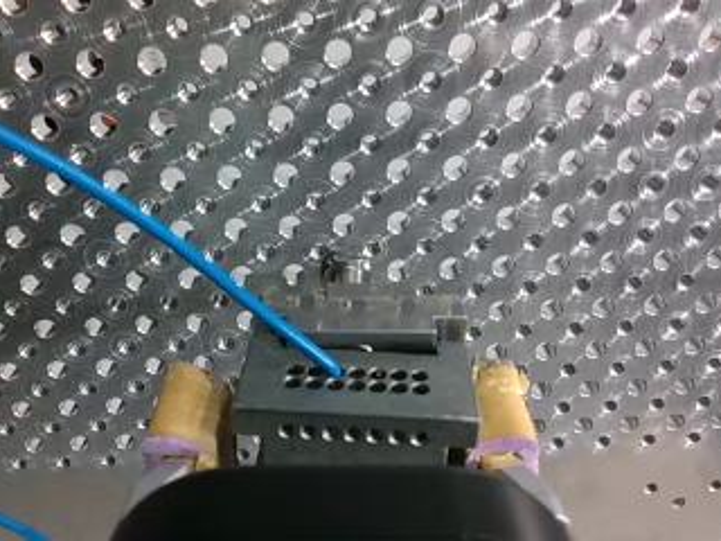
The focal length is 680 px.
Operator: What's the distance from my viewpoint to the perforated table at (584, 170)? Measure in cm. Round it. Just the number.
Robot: 25
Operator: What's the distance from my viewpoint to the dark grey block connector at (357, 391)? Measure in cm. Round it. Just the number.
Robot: 13
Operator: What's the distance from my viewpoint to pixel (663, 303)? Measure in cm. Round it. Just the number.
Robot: 28
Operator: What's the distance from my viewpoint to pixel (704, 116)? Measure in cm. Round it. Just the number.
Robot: 24
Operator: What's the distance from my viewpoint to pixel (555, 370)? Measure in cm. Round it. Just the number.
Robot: 29
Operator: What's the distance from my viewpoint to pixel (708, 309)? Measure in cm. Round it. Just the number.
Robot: 28
